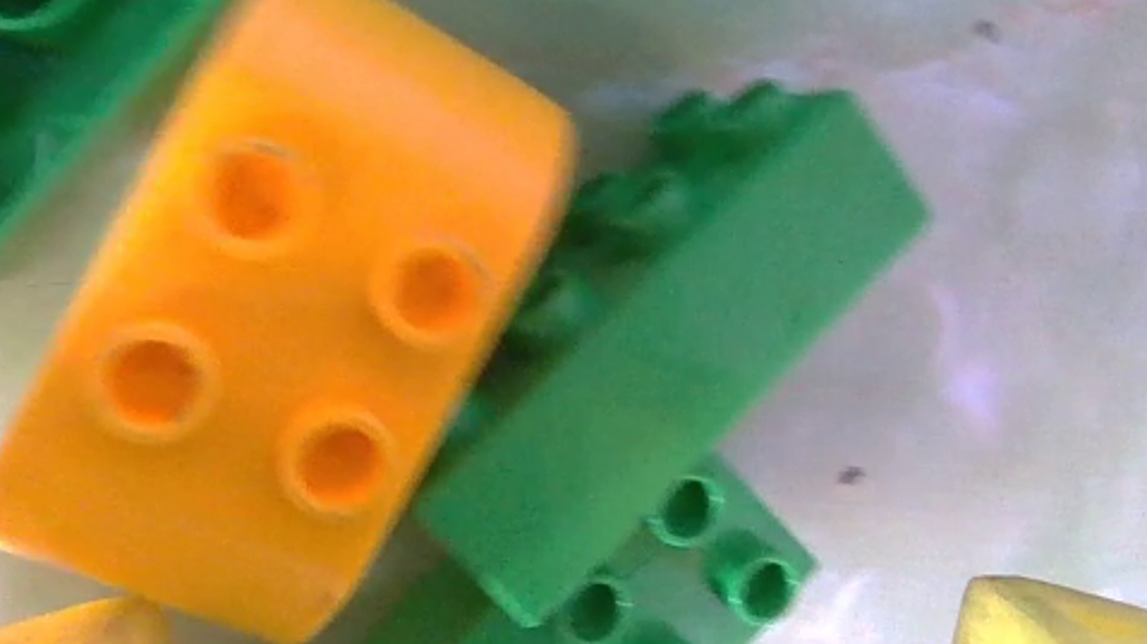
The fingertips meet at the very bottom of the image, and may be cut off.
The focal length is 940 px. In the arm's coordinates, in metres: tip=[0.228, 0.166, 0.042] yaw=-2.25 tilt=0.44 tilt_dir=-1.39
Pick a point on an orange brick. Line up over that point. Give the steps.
Orange brick: at (278, 343)
Going straight down, the gripper lands at: (554, 621)
Error right in the picture ≈ -0.026 m
Error up in the picture ≈ 0.033 m
Picture right, in the arm's axes = (cos(yaw), sin(yaw)) = (cos(-2.25), sin(-2.25)) = (-0.628, -0.778)
Picture up, in the arm's axes = (-sin(yaw), cos(yaw)) = (0.778, -0.628)
Move = error right × picture right + error up × picture up = -0.026 × (-0.628, -0.778) + 0.033 × (0.778, -0.628) = (0.042, 0.000) m
Goal = tip + move = (0.228, 0.166) + (0.042, 0.000) = (0.270, 0.166) m
Distance to move = √(0.042² + 0.000²) = 0.042 m
Lined up to begin with (within 0.02 m)? 0.042 ≥ 0.02, so no
